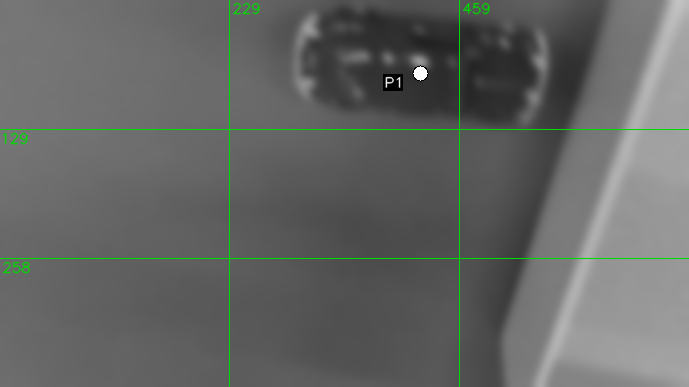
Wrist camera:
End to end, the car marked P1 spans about 117 millimetres.
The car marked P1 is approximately 44 millimetres in width.
